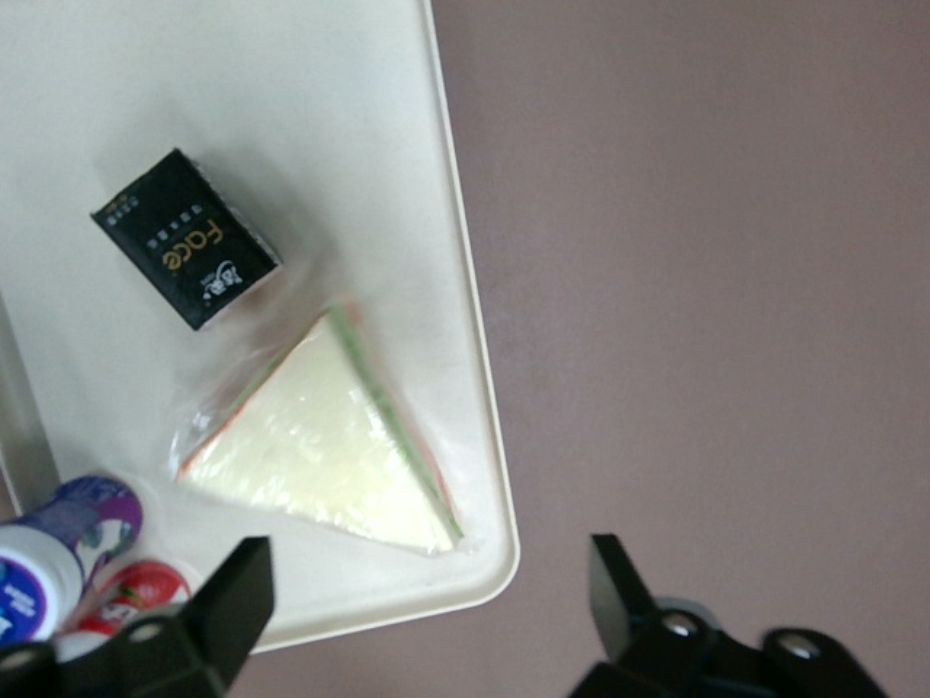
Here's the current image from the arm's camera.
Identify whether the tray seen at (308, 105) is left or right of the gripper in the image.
Left

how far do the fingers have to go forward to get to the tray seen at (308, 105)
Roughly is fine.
About 16 centimetres

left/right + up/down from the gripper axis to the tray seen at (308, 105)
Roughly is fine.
Left by 8 centimetres, up by 16 centimetres

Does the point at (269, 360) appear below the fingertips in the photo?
No

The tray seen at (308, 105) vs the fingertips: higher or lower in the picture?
Higher

